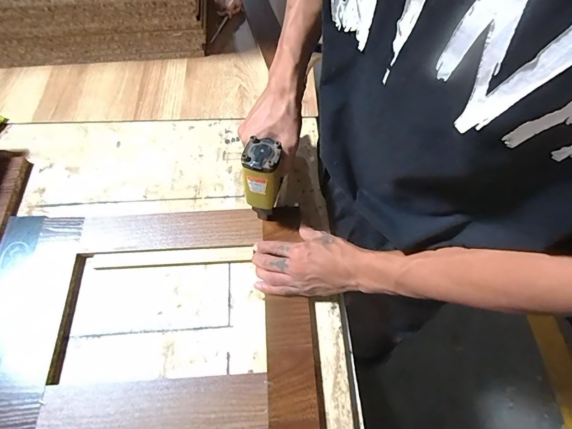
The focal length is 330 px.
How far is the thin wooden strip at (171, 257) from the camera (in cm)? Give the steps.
Edges: (90, 262), (253, 254)
Real span ≈ 23.7 cm
Span in pixels = √((253 − 90)² + (262 − 254)²) = 163 px
Distance = focal length × real span ÷ span in pixels = 330 × 23.7 ÷ 163 = 48.0 cm
